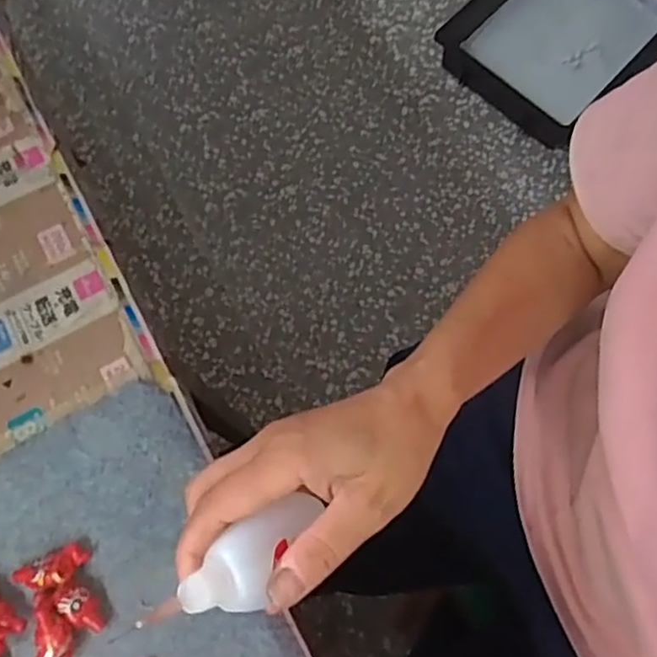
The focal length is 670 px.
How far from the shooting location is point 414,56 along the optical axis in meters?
1.24

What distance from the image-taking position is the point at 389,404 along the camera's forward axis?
327mm

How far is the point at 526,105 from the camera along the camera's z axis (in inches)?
46.07

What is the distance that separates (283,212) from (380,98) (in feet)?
0.93

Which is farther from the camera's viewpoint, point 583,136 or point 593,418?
point 593,418

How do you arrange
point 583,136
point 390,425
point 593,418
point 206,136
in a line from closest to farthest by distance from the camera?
1. point 390,425
2. point 583,136
3. point 593,418
4. point 206,136

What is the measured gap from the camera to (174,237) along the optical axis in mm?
1157

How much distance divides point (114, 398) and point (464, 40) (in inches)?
41.61

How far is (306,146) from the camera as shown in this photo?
1.20m

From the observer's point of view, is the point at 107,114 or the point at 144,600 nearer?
the point at 144,600

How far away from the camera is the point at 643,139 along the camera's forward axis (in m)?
0.34

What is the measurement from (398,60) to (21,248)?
3.282 feet

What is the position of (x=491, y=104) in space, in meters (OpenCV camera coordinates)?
(0.300, -0.411, 1.210)

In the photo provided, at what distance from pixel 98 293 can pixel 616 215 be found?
0.30m

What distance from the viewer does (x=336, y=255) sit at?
114.9 cm

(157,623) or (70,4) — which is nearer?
(157,623)

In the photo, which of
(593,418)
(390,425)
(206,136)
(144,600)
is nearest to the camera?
(390,425)

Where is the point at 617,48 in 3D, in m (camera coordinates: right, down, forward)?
(0.528, -0.511, 1.193)

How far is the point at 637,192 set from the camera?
13.80 inches

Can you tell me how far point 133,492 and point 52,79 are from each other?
43.92 inches

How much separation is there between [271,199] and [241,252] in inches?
4.38

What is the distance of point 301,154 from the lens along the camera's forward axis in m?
1.20

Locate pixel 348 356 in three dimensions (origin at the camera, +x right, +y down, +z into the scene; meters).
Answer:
(0.033, 0.046, 1.108)
